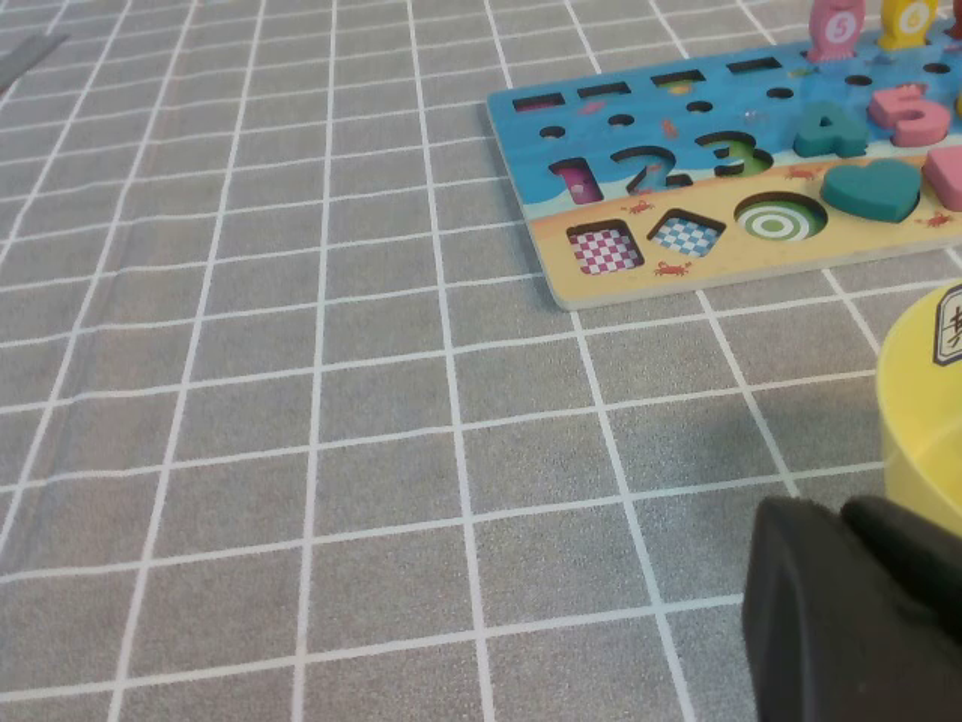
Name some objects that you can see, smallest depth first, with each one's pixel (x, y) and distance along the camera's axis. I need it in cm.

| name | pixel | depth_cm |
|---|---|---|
| teal heart puzzle piece | [883, 190] | 35.4 |
| pink number puzzle piece | [916, 121] | 38.8 |
| teal number puzzle piece | [825, 128] | 39.0 |
| wooden puzzle board | [639, 182] | 39.1 |

